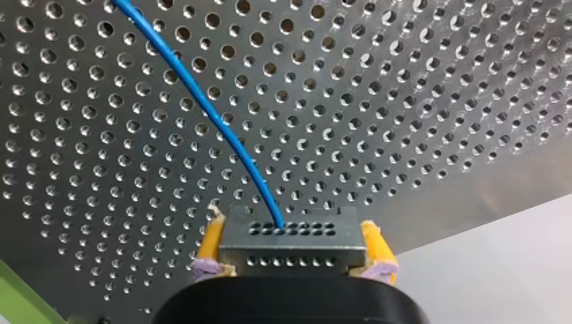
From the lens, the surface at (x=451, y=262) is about 14.7 inches away.
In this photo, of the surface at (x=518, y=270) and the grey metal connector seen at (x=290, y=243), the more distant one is the surface at (x=518, y=270).
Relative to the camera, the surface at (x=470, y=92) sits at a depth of 11.2 inches.
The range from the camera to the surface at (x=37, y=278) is 13.3 inches.
